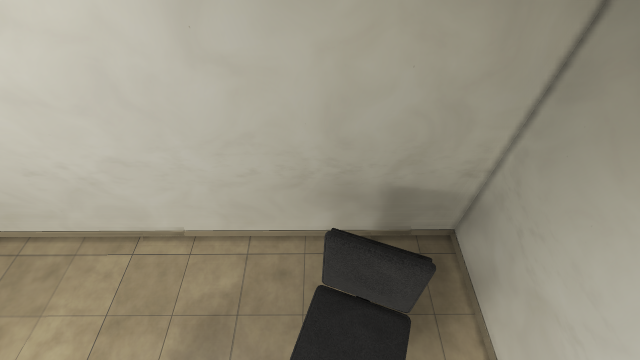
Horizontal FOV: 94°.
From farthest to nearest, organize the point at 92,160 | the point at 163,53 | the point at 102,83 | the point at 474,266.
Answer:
1. the point at 474,266
2. the point at 92,160
3. the point at 102,83
4. the point at 163,53

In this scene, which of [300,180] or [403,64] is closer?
[403,64]

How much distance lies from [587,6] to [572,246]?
2.763ft

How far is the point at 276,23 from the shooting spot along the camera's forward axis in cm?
103.7

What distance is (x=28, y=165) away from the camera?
1592mm

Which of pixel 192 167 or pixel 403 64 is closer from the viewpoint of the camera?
pixel 403 64

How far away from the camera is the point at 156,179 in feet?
5.524

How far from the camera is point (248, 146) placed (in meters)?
1.489

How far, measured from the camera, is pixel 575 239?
3.637 feet

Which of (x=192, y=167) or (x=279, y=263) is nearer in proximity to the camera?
(x=192, y=167)

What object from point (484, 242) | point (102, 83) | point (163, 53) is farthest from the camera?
point (484, 242)

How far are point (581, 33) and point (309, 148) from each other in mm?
1140

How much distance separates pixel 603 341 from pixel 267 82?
151.2 centimetres

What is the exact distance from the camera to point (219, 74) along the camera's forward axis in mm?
1186

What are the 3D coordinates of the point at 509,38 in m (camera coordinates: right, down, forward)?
(0.686, -0.512, 1.080)

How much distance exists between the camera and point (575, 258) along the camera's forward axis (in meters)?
1.109

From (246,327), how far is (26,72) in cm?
160.2

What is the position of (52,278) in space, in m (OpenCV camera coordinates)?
(-1.765, 0.650, 1.967)

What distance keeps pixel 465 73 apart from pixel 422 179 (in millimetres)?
657

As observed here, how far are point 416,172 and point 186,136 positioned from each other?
1.205 m

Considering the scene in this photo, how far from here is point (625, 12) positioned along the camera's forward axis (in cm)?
92.4

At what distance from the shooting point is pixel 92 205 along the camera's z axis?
1.877 metres

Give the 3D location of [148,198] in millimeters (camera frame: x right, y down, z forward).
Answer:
(-1048, 113, 1822)
